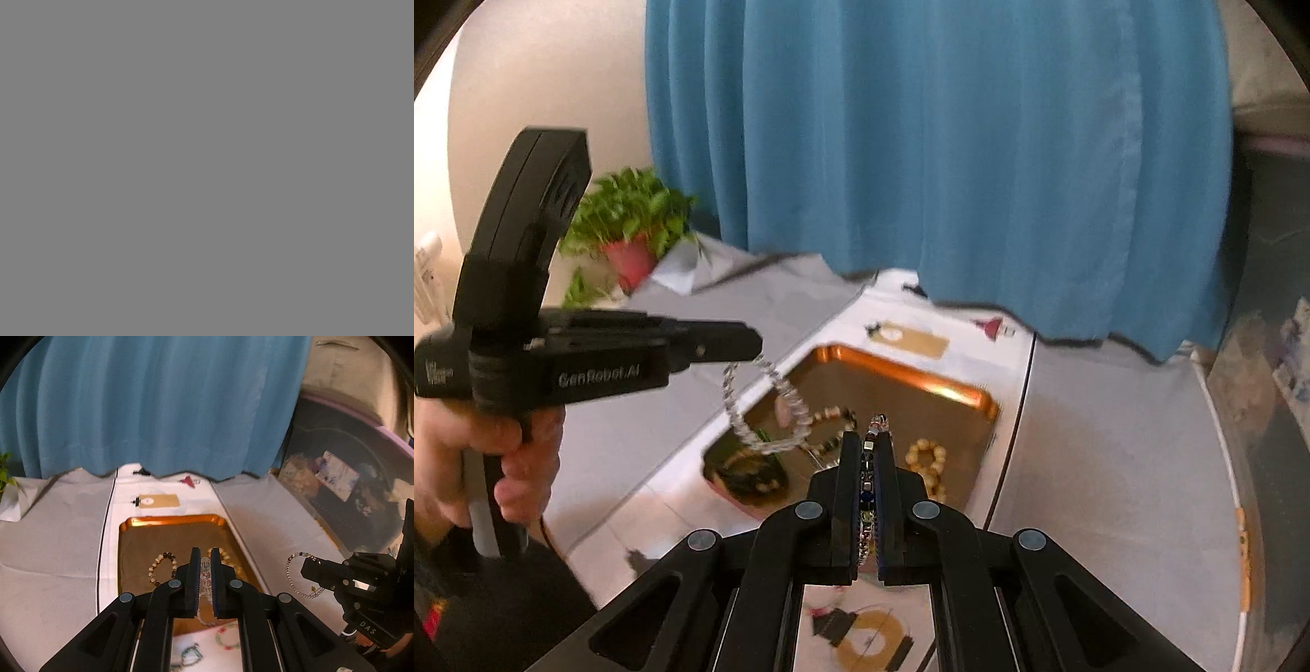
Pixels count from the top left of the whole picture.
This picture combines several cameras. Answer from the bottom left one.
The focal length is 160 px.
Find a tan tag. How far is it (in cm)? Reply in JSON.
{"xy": [158, 501], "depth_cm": 42.2}
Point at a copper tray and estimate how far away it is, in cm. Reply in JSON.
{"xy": [171, 520], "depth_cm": 37.0}
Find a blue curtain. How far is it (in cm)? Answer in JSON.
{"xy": [155, 408], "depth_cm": 35.0}
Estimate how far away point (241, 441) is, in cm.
45.7
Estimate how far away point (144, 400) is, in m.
0.354
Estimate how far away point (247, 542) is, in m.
0.369
